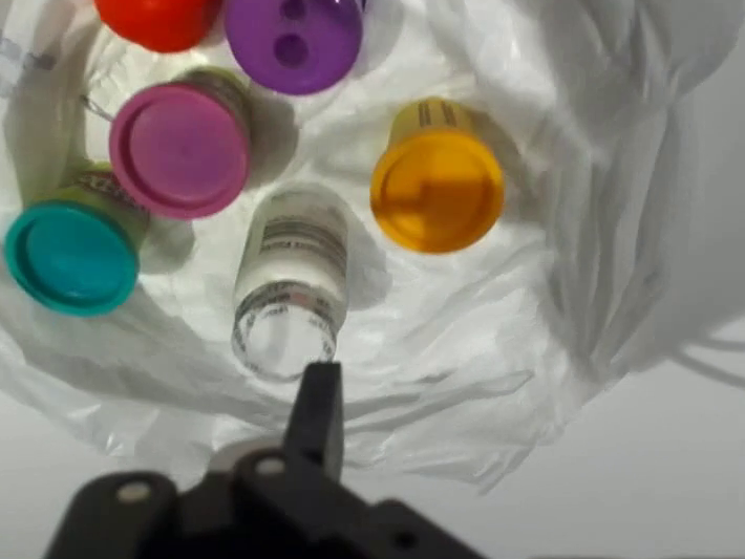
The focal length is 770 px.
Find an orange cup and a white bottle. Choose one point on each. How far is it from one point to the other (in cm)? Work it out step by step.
Orange cup: pixel (438, 189), depth ≈ 29.6 cm
White bottle: pixel (293, 248), depth ≈ 30.1 cm
Gap across the image ≈ 6.1 cm
Depth gap = 30.1 − 29.6 = 0.5 cm
Total distance = √(gap across the image² + depth gap²) = √(6.1² + 0.5²) = 6.1 cm
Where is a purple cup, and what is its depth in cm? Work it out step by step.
Pixel: (297, 23)
Edges: (226, 3), (364, 16)
Size in the image = √((364 − 226)² + (16 − 3)²) = 139 px
Real size ≈ 4.5 cm
Depth = focal length × real size / size in the image = 770 × 4.5 / 139 = 24.9 cm
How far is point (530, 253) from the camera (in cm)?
35.0
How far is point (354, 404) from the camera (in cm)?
39.7
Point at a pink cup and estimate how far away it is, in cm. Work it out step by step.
Pixel: (182, 150)
Edges: (109, 153), (250, 149)
Size in the image = √((250 − 109)² + (153 − 149)²) = 141 px
Real size ≈ 5.0 cm
Depth = focal length × real size / size in the image = 770 × 5.0 / 141 = 27.3 cm
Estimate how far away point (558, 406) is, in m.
0.377
